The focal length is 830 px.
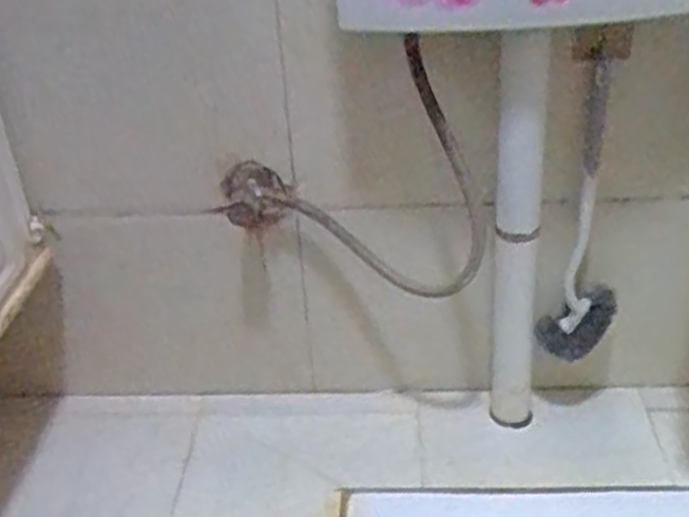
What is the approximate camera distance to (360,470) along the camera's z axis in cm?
102.6

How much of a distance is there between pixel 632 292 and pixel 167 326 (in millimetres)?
618

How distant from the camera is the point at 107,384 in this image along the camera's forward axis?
3.851ft

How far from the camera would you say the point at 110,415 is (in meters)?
1.150

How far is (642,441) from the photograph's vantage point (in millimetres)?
1052

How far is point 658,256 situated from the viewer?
1.017 metres

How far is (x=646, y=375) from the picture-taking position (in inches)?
43.90

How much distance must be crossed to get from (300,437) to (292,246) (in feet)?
0.833

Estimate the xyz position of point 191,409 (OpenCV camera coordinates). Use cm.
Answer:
(-21.6, 21.4, 116.4)

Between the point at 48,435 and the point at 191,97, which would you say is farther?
the point at 48,435

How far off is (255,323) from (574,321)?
1.388 ft

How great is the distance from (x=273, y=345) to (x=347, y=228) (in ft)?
0.778

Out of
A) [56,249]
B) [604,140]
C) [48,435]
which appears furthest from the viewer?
[48,435]

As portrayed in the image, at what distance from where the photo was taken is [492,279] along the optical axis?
101.5 centimetres

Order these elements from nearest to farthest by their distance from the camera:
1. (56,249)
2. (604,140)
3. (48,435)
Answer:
(604,140) < (56,249) < (48,435)

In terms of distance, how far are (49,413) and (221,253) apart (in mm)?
357

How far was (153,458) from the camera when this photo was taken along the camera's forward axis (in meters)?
1.075

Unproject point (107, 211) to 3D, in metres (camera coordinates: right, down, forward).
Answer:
(-0.290, -0.057, 1.009)

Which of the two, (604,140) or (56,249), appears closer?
(604,140)

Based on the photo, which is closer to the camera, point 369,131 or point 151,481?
point 369,131

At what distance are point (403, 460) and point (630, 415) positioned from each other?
31.1cm

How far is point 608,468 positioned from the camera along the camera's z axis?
102.0 cm

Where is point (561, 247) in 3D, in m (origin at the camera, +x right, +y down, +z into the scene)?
(0.262, -0.013, 0.996)
